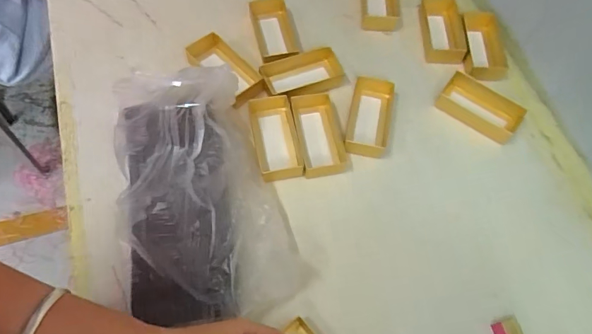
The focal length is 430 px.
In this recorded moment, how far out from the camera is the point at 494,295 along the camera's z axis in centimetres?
52.2

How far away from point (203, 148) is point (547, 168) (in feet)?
1.55

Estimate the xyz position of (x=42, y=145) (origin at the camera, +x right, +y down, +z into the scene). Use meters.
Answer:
(-0.818, -0.069, 1.380)

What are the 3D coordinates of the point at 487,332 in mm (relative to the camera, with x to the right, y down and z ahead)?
(223, 193, 501)

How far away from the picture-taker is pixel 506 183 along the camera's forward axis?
583 millimetres

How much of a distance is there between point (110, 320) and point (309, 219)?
287 mm

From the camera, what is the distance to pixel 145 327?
325 mm

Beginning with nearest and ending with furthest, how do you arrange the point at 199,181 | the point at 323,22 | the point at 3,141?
1. the point at 199,181
2. the point at 323,22
3. the point at 3,141

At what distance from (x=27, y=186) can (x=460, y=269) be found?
1281mm

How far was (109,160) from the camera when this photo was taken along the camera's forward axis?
0.56 m

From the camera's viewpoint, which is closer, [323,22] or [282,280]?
[282,280]

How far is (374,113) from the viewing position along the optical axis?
629mm

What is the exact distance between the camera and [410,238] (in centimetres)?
55.1

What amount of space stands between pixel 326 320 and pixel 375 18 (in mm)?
471

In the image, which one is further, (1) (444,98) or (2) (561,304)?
(1) (444,98)

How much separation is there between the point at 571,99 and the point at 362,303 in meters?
0.46

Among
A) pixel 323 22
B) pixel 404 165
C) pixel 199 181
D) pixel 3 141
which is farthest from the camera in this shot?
pixel 3 141

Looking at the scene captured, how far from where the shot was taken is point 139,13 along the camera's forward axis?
0.69 m

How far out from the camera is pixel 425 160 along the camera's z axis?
60.1cm

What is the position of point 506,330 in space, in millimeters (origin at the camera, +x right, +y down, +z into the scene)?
(248, 192, 504)

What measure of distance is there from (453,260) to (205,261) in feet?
1.00

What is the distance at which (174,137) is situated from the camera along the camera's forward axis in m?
0.51

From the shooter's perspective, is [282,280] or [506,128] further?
[506,128]
